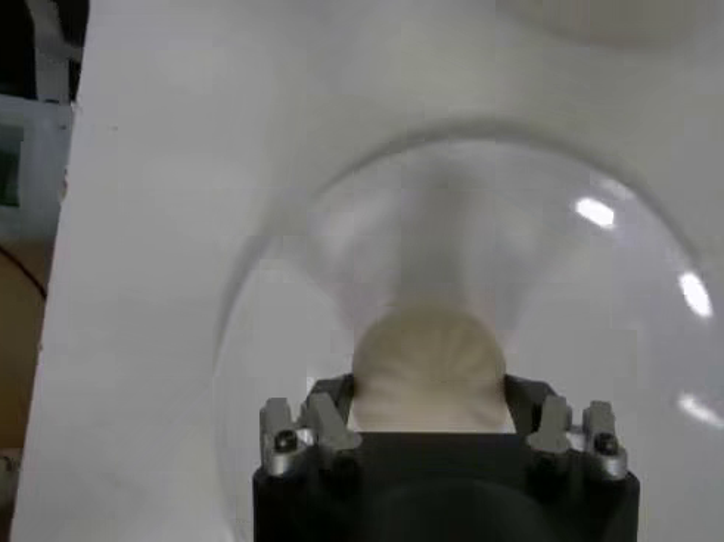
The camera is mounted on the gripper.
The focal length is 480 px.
Give me the depth of the plate at pixel (593, 296).
29.8 cm.

Can you tell how far the spot at pixel (674, 97) is from the camera?
30.6 cm.

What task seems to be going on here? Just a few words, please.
Picking up or placing a round object

Could you check if the spot at pixel (114, 59) is closer to the camera than 10 cm? Yes or no?
No.

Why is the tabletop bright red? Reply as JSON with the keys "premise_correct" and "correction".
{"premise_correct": false, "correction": "The tabletop is white, not bright red."}

How far does the camera sit from the spot at pixel (77, 392)?
29.2 cm.

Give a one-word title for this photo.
Gripping

